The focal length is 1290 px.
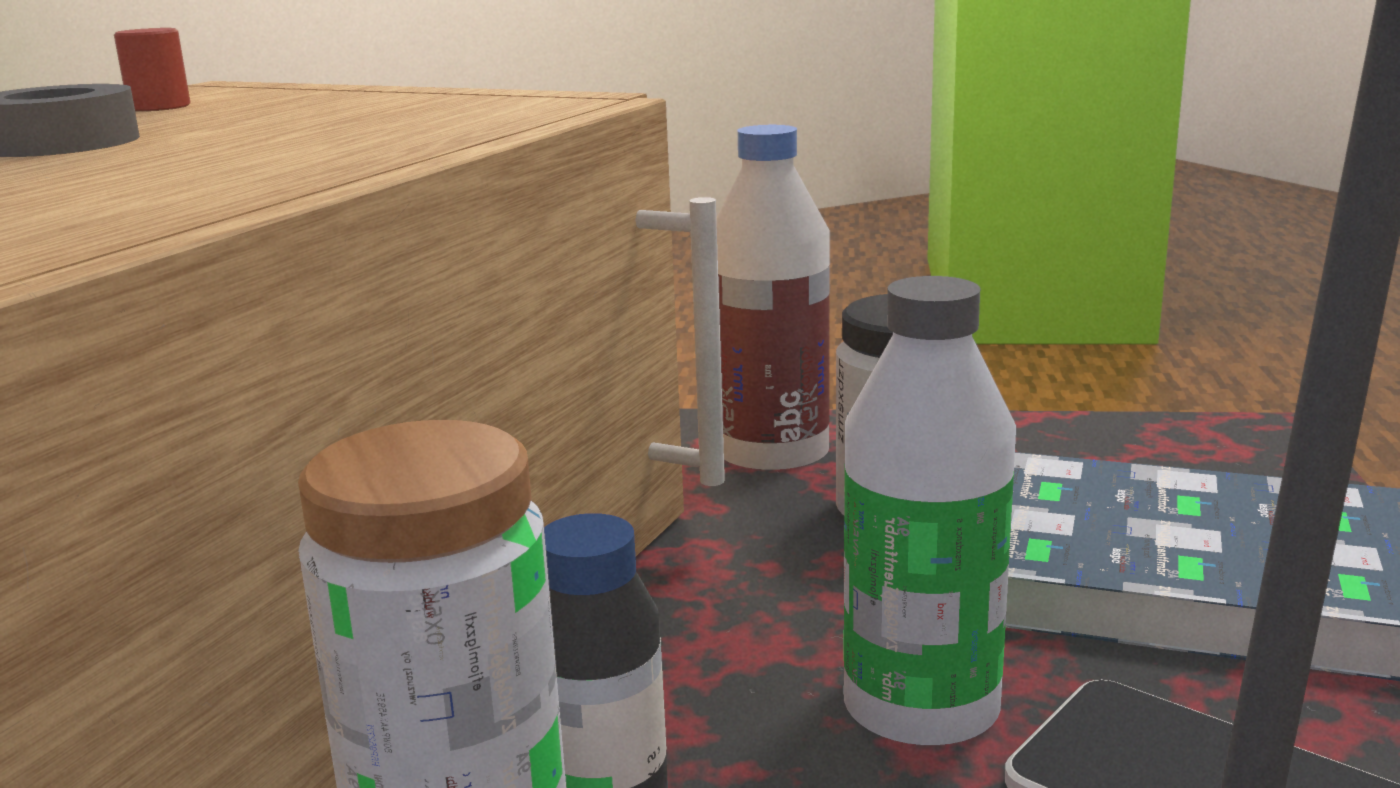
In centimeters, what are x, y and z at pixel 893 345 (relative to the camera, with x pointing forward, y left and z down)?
(42.8, -6.4, -1.6)

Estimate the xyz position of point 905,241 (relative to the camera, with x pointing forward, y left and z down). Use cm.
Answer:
(371.4, -59.2, -43.9)

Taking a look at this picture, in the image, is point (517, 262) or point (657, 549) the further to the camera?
point (657, 549)

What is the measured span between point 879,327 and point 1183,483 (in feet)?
0.53

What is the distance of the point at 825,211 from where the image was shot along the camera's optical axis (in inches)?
161.92

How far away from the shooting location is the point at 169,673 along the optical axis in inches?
13.50

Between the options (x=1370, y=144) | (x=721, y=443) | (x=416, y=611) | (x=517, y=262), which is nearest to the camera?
(x=1370, y=144)

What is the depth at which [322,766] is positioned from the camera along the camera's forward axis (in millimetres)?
405

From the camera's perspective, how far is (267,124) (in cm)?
52.8

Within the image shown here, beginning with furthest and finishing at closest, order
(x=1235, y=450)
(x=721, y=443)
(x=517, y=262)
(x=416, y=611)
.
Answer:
(x=1235, y=450) → (x=721, y=443) → (x=517, y=262) → (x=416, y=611)

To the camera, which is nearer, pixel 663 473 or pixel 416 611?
pixel 416 611

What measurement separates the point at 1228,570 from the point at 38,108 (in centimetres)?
48.5

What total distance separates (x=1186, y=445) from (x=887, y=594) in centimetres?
32.2

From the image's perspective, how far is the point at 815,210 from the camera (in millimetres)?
654

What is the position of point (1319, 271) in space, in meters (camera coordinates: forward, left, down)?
(3.276, -1.574, -0.311)

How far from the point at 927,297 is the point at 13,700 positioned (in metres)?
0.28

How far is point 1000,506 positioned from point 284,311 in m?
0.23

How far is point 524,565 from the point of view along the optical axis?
312 mm

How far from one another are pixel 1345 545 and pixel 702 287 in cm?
28.5

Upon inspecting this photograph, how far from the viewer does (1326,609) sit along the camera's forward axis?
0.48 m

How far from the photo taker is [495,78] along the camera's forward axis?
3.59m

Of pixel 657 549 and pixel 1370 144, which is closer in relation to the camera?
pixel 1370 144

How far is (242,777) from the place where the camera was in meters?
0.37
